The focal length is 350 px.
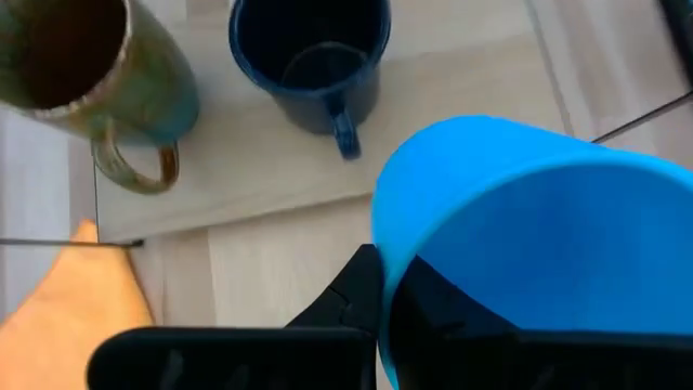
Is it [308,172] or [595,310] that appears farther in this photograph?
[308,172]

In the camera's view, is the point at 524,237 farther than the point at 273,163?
No

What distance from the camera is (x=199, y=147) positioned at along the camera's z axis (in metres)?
0.31

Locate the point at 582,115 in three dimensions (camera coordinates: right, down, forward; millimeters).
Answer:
(218, -79, 326)

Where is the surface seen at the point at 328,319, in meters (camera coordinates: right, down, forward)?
(-0.004, 0.021, 0.061)

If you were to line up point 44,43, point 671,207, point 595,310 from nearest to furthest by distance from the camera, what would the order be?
point 671,207 < point 595,310 < point 44,43

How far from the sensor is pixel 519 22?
0.991 feet

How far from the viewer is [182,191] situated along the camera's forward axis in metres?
0.30

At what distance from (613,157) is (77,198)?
1.428 ft

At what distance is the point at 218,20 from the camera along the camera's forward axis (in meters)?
0.33

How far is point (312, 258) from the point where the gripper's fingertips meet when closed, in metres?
0.22

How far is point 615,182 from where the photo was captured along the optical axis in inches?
4.38

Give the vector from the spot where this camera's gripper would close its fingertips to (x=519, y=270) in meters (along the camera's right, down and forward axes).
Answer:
(0.059, 0.010, 0.032)

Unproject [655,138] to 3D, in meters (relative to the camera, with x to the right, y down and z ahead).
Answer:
(0.281, -0.056, 0.318)

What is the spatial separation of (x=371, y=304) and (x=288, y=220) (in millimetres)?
272

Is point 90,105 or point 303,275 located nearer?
point 90,105

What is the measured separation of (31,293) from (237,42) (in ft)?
1.09

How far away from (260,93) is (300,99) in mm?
114

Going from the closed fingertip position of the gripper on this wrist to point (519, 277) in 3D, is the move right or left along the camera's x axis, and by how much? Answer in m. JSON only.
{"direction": "right", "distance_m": 0.058}

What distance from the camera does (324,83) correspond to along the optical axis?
0.977 feet

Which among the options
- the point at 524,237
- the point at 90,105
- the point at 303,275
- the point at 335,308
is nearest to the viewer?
the point at 335,308

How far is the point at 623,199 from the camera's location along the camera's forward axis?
4.41 inches

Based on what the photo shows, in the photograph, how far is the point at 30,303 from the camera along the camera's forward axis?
0.34m

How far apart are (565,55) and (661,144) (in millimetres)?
118

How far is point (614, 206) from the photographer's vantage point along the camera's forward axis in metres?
0.12

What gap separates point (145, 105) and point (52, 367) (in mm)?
276

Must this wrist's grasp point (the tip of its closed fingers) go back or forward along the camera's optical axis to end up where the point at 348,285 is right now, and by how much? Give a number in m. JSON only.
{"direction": "back", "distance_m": 0.035}
